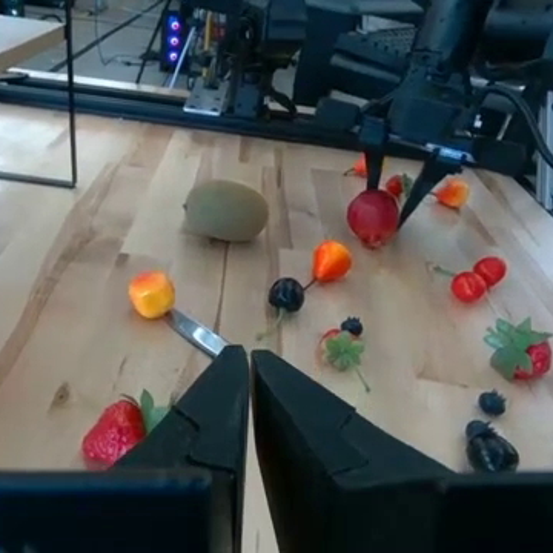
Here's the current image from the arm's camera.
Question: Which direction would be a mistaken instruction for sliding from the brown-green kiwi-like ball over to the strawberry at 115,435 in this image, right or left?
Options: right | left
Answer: right

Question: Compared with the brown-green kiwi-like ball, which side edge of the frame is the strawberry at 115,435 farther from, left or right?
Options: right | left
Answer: right

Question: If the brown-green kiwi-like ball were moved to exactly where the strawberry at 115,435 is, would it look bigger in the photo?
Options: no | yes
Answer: yes

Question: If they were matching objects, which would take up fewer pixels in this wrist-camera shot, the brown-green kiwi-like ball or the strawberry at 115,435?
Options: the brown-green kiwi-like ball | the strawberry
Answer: the brown-green kiwi-like ball

